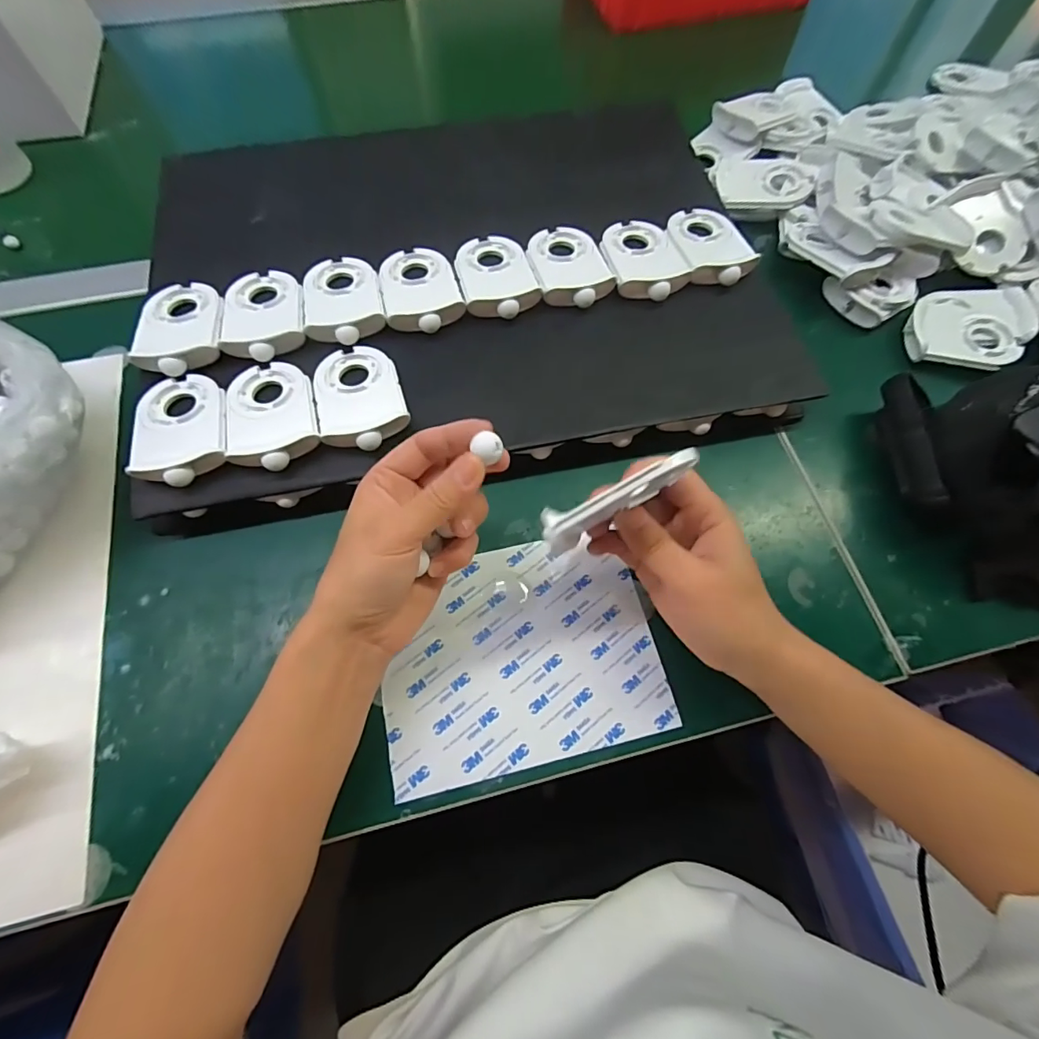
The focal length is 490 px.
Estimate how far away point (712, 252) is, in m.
0.39
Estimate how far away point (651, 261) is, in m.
0.38
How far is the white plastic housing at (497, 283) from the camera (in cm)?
38.0
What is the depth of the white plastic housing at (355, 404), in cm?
34.0
